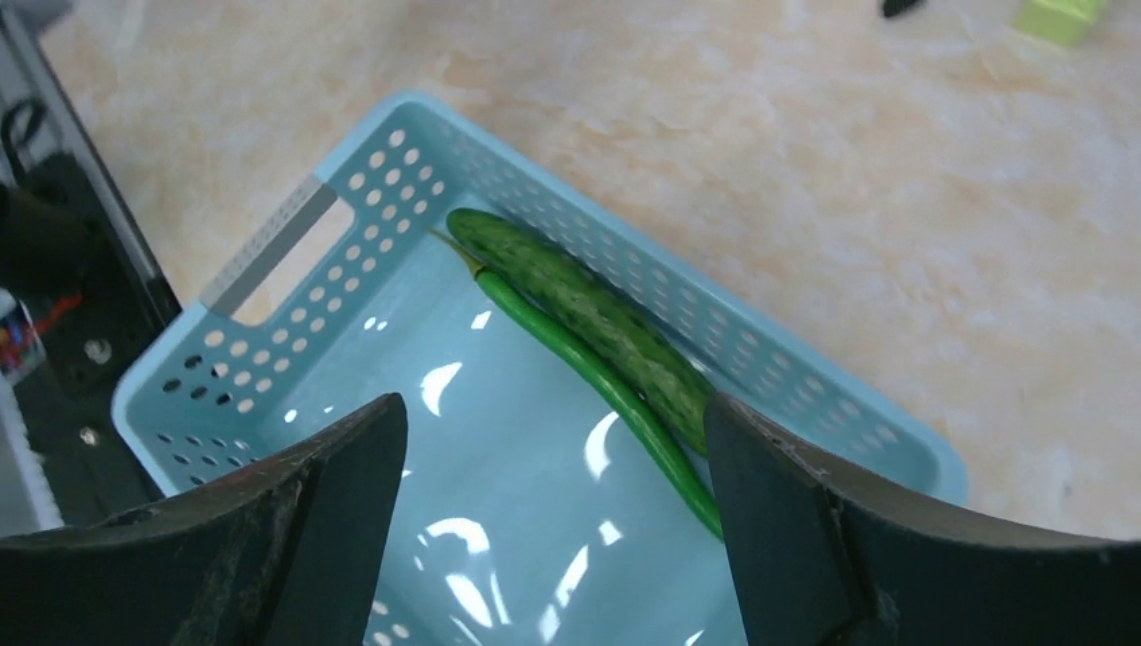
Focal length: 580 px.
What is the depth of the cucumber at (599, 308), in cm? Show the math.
Actual size ≈ 2.8 cm
Opposite edges: (577, 333), (614, 292)
Size in the image = √((614 − 577)² + (333 − 292)²) = 55 px
Distance from the camera = focal length × actual size / size in the image = 580 × 2.8 / 55 = 29.5 cm
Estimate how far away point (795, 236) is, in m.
0.31
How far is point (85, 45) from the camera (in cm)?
48.1
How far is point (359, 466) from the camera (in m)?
0.11
